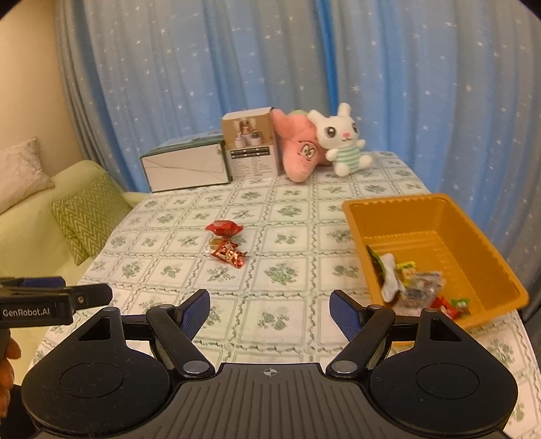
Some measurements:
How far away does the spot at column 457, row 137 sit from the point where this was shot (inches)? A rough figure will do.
~26 inches
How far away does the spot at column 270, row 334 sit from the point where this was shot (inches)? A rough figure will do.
~12 inches
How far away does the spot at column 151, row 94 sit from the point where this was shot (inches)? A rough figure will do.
~39 inches
